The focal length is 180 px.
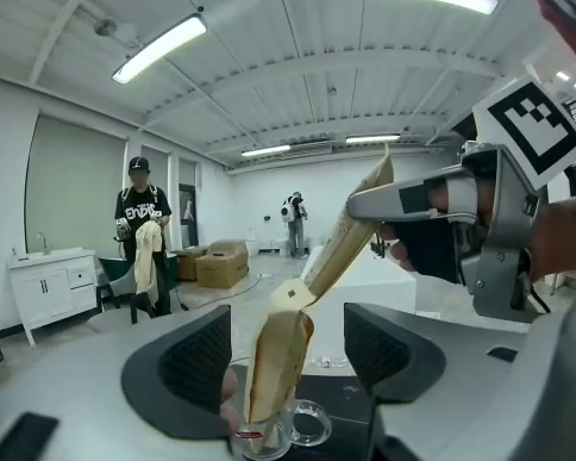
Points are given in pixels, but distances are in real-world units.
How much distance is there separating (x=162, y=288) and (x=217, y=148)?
333.4 centimetres

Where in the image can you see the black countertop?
(333, 394)

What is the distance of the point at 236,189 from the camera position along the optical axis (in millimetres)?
4951

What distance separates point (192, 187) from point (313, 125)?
3023mm

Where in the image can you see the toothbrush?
[279, 359]

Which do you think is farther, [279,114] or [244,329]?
[279,114]

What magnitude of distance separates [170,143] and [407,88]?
434.0 centimetres

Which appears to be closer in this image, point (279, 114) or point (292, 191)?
point (279, 114)

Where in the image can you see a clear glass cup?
[275, 442]

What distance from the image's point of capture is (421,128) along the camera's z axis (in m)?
2.980

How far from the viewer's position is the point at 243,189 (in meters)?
4.906

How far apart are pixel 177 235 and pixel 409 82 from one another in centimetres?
478.1

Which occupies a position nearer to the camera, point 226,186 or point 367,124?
point 367,124

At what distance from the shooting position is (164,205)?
142.5cm

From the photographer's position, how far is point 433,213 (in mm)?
105

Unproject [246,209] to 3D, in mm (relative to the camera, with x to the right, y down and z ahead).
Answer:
(-1154, -595, 4946)

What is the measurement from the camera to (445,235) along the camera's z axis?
121 mm

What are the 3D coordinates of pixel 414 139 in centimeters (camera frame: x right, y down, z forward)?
(306.7, -216.5, 346.7)

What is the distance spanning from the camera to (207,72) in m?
1.604

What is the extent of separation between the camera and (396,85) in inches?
73.96
